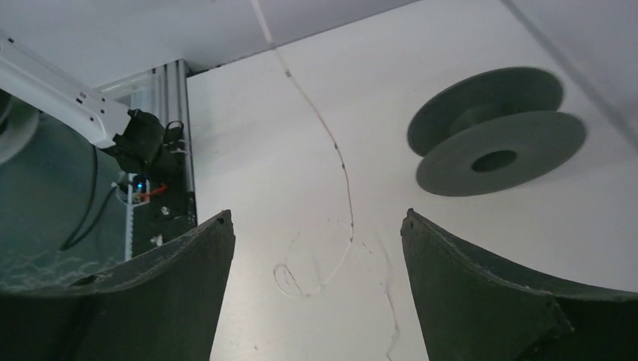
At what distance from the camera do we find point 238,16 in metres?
0.717

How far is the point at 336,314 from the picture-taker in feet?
1.504

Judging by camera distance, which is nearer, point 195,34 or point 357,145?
point 357,145

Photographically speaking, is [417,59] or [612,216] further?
[417,59]

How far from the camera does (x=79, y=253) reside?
0.572m

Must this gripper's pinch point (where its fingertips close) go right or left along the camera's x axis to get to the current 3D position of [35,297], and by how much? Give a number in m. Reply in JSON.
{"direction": "left", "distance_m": 0.039}

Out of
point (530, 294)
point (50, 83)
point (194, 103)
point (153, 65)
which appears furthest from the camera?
point (153, 65)

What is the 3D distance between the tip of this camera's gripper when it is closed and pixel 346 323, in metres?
0.354

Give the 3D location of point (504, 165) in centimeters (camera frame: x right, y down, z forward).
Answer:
(24.2, -2.1, 42.7)

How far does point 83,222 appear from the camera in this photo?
60.1cm

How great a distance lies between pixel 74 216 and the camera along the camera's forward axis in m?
0.613

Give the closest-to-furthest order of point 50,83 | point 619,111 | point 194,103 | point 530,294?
point 530,294 → point 50,83 → point 619,111 → point 194,103

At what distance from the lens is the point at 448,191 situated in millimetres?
484

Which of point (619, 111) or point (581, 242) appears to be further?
point (619, 111)

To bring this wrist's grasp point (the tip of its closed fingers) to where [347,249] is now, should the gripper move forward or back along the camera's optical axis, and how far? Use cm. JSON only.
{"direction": "forward", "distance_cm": 34.8}

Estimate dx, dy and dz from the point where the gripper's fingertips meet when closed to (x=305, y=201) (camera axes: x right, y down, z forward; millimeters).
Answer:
(-26, 19, 397)

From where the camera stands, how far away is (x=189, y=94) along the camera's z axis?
714mm

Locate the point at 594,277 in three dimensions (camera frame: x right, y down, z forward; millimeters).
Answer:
(361, 128, 424)

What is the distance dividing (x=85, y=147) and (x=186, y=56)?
0.302 meters

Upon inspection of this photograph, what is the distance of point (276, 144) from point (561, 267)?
484mm

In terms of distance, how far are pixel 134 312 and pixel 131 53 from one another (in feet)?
2.734

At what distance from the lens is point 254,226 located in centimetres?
54.3

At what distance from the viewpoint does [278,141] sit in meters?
0.614

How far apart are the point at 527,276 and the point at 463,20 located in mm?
738

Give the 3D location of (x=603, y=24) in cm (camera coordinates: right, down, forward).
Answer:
(45.0, -25.0, 51.3)

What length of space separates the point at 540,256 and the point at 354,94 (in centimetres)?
41.0

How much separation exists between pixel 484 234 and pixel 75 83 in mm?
608
